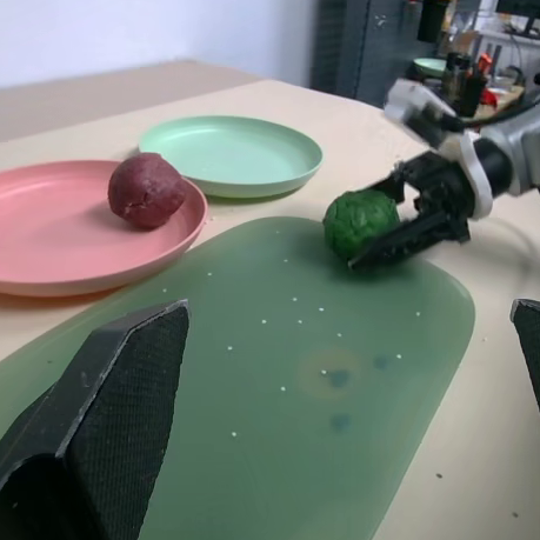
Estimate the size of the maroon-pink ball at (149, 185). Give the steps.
Real span: about 5.7 cm
Endpoints: (120, 217), (170, 163)
Span in pixels = sqrt((170 - 120)^2 + (217 - 163)^2) = 74 px
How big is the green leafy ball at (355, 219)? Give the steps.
Real span: about 5.5 cm
Endpoints: (326, 241), (387, 197)
Span in pixels = sqrt((387 - 326)^2 + (241 - 197)^2) = 75 px
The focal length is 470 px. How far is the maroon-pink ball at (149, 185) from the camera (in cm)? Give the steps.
Depth = focal length * real span / span in pixels = 470 * 5.7 / 74 = 36.2 cm
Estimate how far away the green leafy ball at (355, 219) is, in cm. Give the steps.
Depth = focal length * real span / span in pixels = 470 * 5.5 / 75 = 34.5 cm
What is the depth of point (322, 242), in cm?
38.6
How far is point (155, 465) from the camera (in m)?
0.079
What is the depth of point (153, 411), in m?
0.080
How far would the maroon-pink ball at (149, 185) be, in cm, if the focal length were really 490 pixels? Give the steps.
Depth = focal length * real span / span in pixels = 490 * 5.7 / 74 = 37.7 cm
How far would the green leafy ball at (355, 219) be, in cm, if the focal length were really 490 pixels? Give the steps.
Depth = focal length * real span / span in pixels = 490 * 5.5 / 75 = 35.9 cm
